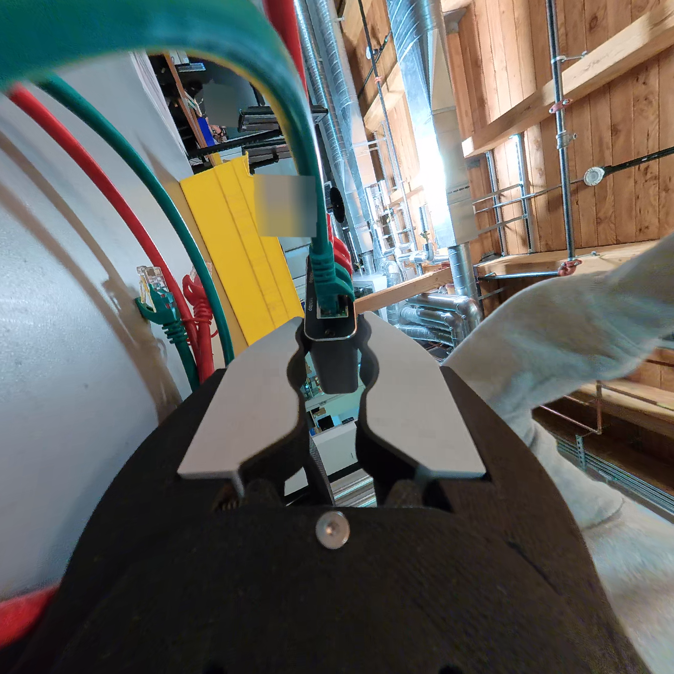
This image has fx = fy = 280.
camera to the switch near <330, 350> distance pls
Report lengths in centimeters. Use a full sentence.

Along the camera's viewing axis, the switch near <330, 350> is 11.9 cm out.

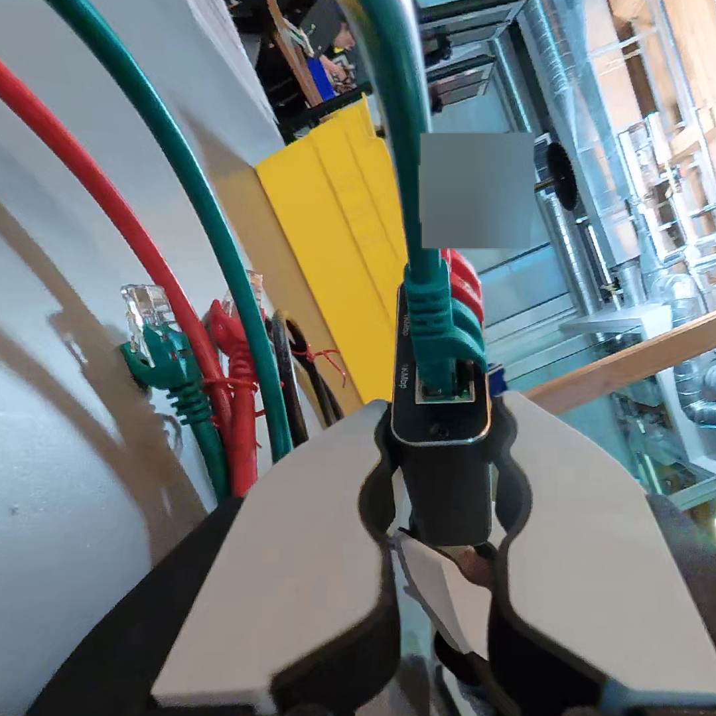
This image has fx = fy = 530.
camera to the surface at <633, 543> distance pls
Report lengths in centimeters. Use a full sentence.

Along the camera's viewing axis, the surface at <633, 543> is 7.3 cm out.

